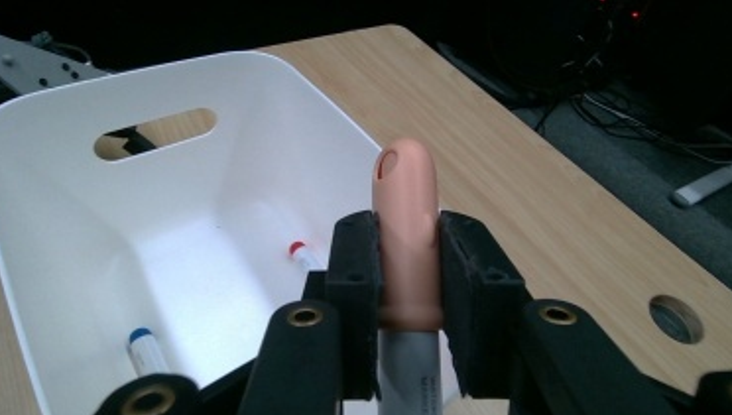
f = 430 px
In three-dimensional space, how far apart are the red-ended marker at pixel (300, 252) and the bin at pixel (42, 207) (cm)?
Measured in 3D, the distance from the red-ended marker at pixel (300, 252) to the bin at pixel (42, 207) is 17 cm.

ok so the bin at pixel (42, 207) and point (363, 126), which one is further away from the camera in this shot
Of the bin at pixel (42, 207) and point (363, 126), the one with the larger depth is point (363, 126).

For the peach-capped marker at pixel (406, 181) and the red-ended marker at pixel (300, 252), whose distance to the camera is larger?
Of the peach-capped marker at pixel (406, 181) and the red-ended marker at pixel (300, 252), the one with the larger depth is the red-ended marker.

Work out whether point (707, 223) or point (67, 99) is the more distant one.
Of point (707, 223) and point (67, 99), the one farther from the camera is point (707, 223).

How far away does point (156, 81) sit from the point where this was shot (cm)?
In camera coordinates, point (156, 81) has a depth of 27 cm.

Need depth of the blue-ended marker at pixel (146, 349) from the camera. Measure in cm.
The camera's distance to the blue-ended marker at pixel (146, 349) comes out to 28 cm.

